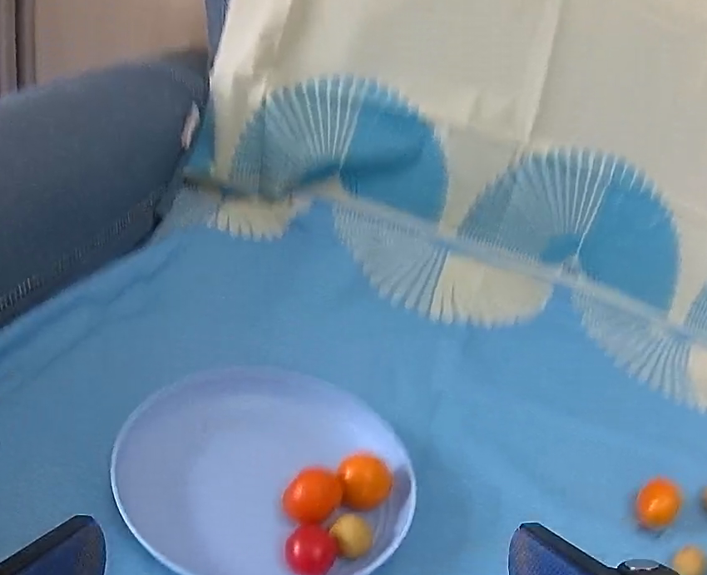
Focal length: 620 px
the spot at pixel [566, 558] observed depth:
10.2 centimeters.
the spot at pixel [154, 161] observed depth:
66.9 centimeters.
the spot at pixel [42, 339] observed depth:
47.9 centimeters.
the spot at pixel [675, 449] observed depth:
49.7 centimeters.
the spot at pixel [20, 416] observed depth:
40.4 centimeters.
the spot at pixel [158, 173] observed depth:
68.4 centimeters.
